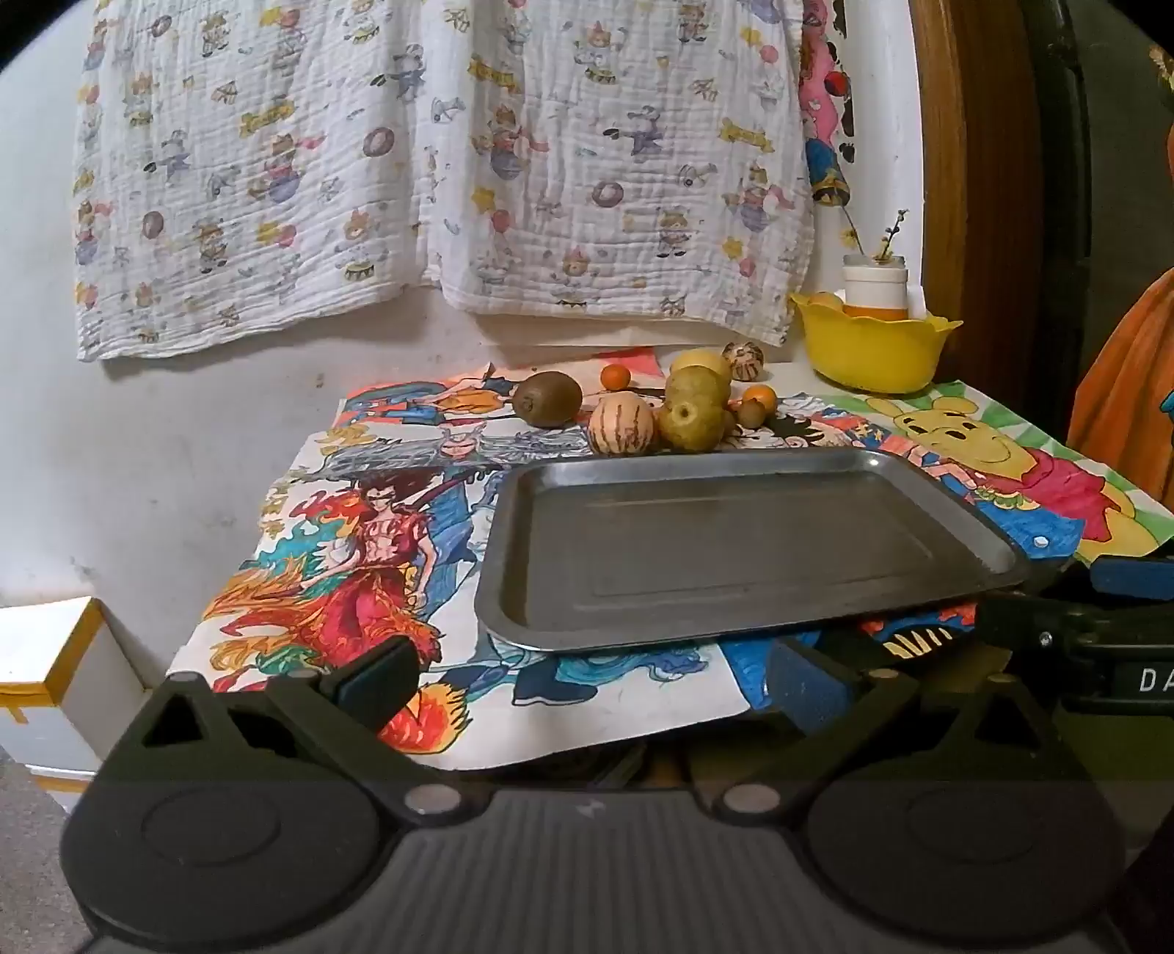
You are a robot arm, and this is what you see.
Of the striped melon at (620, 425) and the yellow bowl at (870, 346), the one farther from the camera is the yellow bowl.
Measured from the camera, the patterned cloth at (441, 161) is 45.9 cm away.
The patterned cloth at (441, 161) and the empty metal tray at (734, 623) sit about 51.5 cm from each other.
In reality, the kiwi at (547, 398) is 6.4 cm wide.
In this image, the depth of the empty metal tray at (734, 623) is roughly 22.5 cm.
